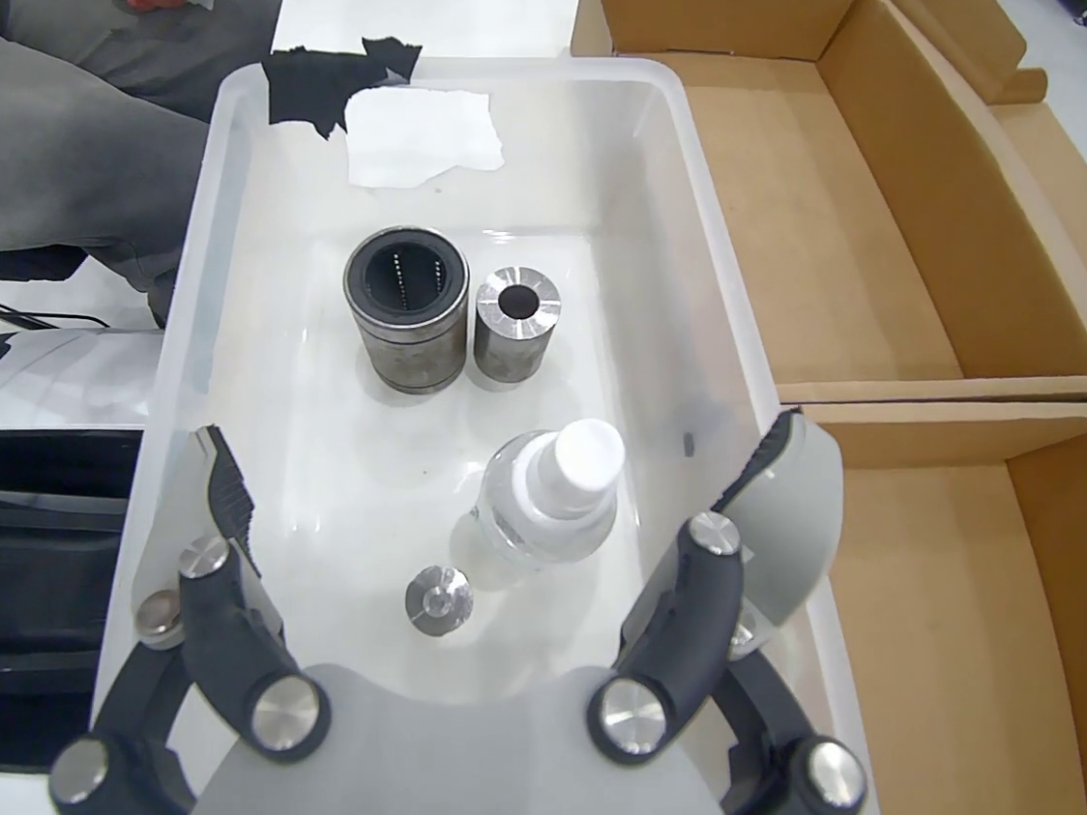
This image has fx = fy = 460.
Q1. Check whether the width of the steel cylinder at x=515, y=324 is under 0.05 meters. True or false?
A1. True

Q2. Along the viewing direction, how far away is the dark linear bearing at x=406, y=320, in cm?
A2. 18.2

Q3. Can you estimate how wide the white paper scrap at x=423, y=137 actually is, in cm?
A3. 4.6

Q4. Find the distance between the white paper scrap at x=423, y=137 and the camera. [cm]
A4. 22.3

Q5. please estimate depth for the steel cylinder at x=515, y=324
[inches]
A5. 8.0

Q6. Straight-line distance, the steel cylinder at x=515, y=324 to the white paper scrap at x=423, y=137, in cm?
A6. 10.6

